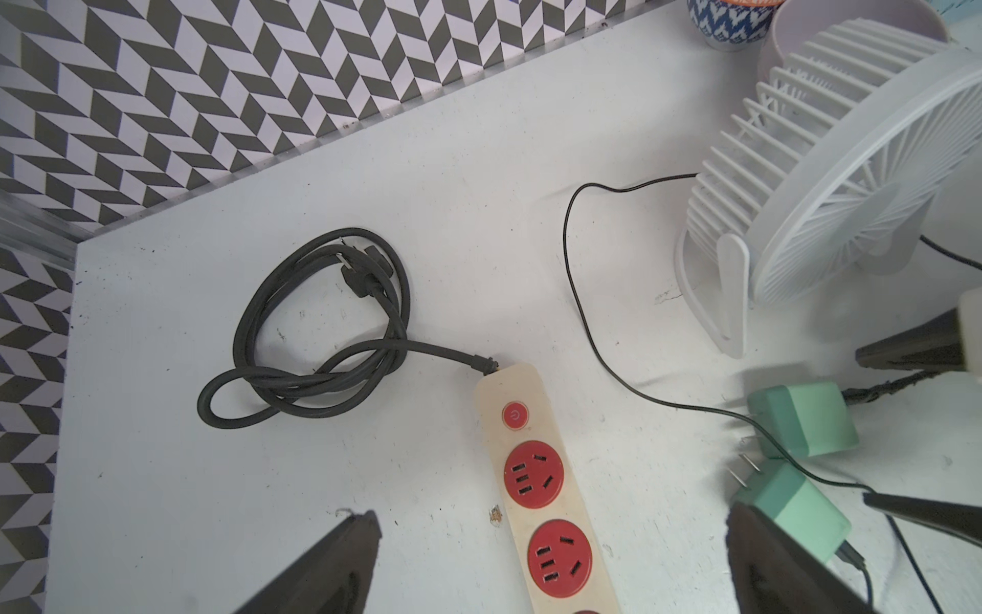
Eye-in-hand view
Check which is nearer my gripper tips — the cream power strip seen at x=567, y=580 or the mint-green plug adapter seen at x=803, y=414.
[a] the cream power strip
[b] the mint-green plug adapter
a
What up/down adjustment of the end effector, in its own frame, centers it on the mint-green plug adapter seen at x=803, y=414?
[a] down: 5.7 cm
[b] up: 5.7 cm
a
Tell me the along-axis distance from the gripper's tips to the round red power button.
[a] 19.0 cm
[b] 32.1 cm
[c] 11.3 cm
c
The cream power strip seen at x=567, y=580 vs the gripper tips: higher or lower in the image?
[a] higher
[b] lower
b
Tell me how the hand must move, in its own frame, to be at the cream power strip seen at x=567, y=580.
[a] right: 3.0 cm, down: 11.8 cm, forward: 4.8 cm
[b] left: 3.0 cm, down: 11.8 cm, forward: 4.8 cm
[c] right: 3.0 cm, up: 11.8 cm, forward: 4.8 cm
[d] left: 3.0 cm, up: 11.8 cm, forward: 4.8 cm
a
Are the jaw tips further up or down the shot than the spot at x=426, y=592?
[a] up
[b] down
a
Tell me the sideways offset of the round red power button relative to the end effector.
right: 0.2 cm
